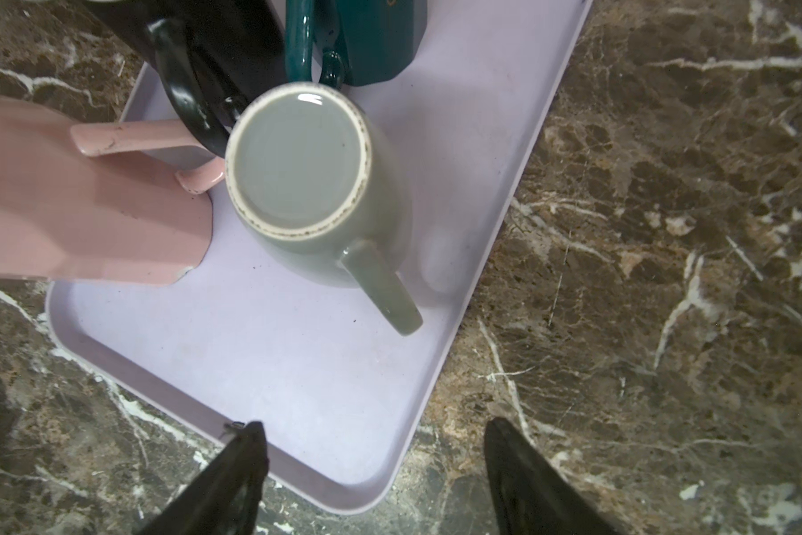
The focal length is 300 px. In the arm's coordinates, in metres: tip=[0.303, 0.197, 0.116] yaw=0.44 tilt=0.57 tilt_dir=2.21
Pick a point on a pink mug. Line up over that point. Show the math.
Pink mug: pixel (66, 208)
Spot straight below the gripper: (394, 363)
Error right in the picture ≈ -0.135 m
Error up in the picture ≈ 0.076 m
Picture right, in the arm's axes = (cos(yaw), sin(yaw)) = (cos(0.44), sin(0.44)) = (0.905, 0.426)
Picture up, in the arm's axes = (-sin(yaw), cos(yaw)) = (-0.426, 0.905)
Move = error right × picture right + error up × picture up = -0.135 × (0.905, 0.426) + 0.076 × (-0.426, 0.905) = (-0.155, 0.011) m
Goal = tip + move = (0.303, 0.197) + (-0.155, 0.011) = (0.148, 0.208) m
Distance to move = √((-0.155)² + 0.011²) = 0.155 m
Lined up before moving (within 0.02 m)? 0.155 ≥ 0.02, so no
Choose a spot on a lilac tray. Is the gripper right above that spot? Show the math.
Lilac tray: pixel (320, 370)
Spot straight below the gripper: (394, 363)
Error right in the picture ≈ -0.049 m
Error up in the picture ≈ -0.006 m
Picture right, in the arm's axes = (cos(yaw), sin(yaw)) = (cos(0.44), sin(0.44)) = (0.905, 0.426)
Picture up, in the arm's axes = (-sin(yaw), cos(yaw)) = (-0.426, 0.905)
Move = error right × picture right + error up × picture up = -0.049 × (0.905, 0.426) + (-0.006) × (-0.426, 0.905) = (-0.042, -0.026) m
Goal = tip + move = (0.303, 0.197) + (-0.042, -0.026) = (0.261, 0.171) m
Distance to move = √((-0.042)² + (-0.026)²) = 0.049 m
Lined up (within 0.02 m)? 0.049 ≥ 0.02, so no
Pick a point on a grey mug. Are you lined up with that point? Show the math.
Grey mug: pixel (311, 185)
Spot straight below the gripper: (394, 363)
Error right in the picture ≈ -0.022 m
Error up in the picture ≈ 0.076 m
Picture right, in the arm's axes = (cos(yaw), sin(yaw)) = (cos(0.44), sin(0.44)) = (0.905, 0.426)
Picture up, in the arm's axes = (-sin(yaw), cos(yaw)) = (-0.426, 0.905)
Move = error right × picture right + error up × picture up = -0.022 × (0.905, 0.426) + 0.076 × (-0.426, 0.905) = (-0.052, 0.059) m
Goal = tip + move = (0.303, 0.197) + (-0.052, 0.059) = (0.251, 0.256) m
Distance to move = √((-0.052)² + 0.059²) = 0.079 m
Lined up (within 0.02 m)? 0.079 ≥ 0.02, so no
